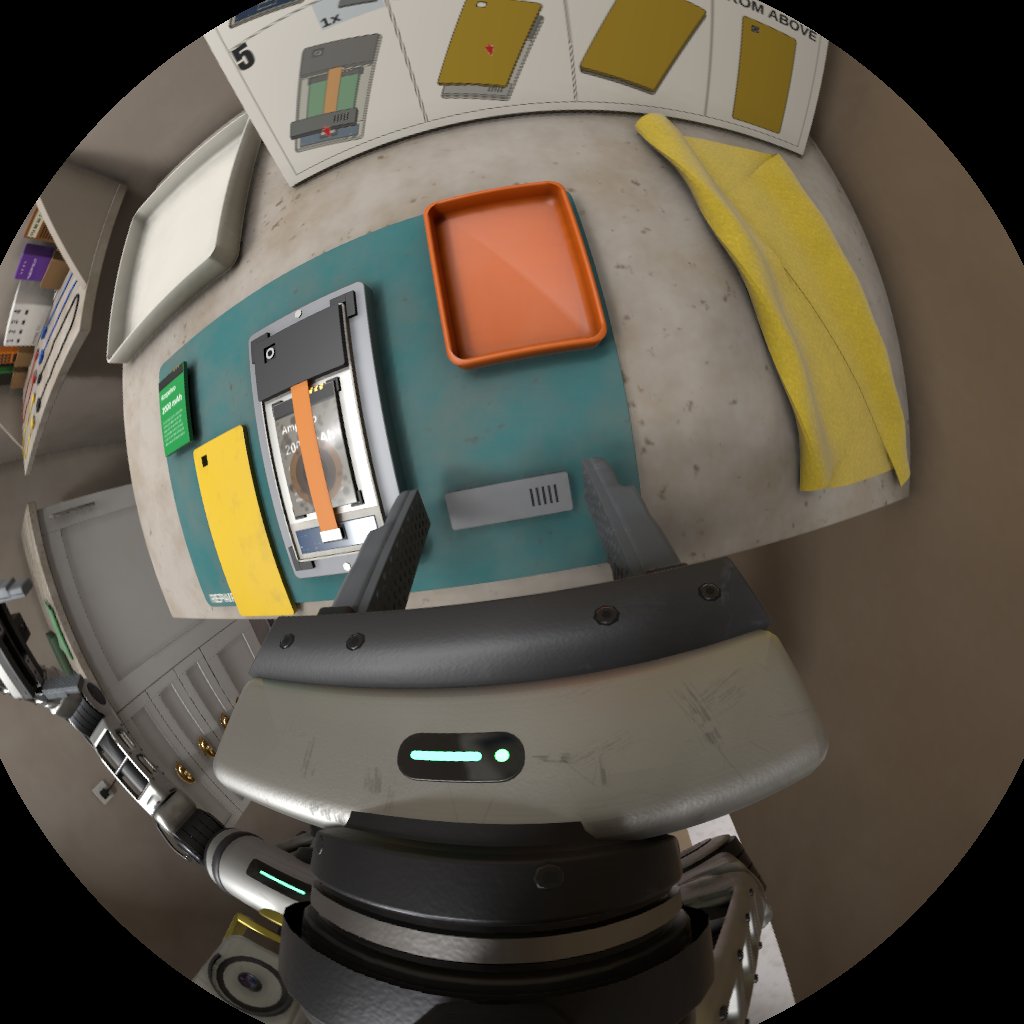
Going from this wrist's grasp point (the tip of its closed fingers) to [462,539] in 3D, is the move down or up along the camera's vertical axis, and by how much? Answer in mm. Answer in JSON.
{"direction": "down", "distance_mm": 23}

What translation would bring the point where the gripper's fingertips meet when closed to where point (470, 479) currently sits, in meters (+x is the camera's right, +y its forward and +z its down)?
(-0.017, 0.022, -0.008)

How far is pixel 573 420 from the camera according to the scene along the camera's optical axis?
6.49 inches

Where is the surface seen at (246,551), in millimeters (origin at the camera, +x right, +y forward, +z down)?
(-186, 189, 28)

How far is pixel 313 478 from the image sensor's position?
15.9 cm

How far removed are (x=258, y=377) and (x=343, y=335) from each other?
0.198 ft

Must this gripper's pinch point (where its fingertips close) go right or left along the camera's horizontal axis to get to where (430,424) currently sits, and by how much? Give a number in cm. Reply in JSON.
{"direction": "left", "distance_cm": 3.7}

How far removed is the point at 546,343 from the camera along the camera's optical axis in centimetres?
14.1

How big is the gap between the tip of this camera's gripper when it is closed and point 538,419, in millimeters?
43

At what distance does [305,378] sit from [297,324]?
33 mm

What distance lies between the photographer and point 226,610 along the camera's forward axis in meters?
0.214

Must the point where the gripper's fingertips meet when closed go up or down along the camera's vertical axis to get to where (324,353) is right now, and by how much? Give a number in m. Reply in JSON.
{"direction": "up", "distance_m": 0.072}

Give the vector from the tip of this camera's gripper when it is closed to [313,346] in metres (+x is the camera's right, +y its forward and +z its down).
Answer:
(-0.098, -0.010, -0.077)

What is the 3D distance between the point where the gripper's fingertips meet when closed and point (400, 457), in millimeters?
61

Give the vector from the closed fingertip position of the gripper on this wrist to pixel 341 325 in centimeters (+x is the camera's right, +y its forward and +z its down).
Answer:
(-8.2, -1.2, -8.6)

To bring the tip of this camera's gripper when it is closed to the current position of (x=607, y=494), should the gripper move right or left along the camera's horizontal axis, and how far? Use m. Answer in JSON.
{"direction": "right", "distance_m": 0.038}

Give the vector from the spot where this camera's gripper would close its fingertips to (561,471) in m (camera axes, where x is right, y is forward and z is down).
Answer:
(0.029, 0.016, -0.012)

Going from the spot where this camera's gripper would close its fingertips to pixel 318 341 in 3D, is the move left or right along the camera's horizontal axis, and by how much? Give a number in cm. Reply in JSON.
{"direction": "left", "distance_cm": 9.5}

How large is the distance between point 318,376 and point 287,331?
1.44 inches

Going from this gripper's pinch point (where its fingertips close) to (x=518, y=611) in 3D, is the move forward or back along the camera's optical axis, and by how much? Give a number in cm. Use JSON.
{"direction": "back", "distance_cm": 8.9}
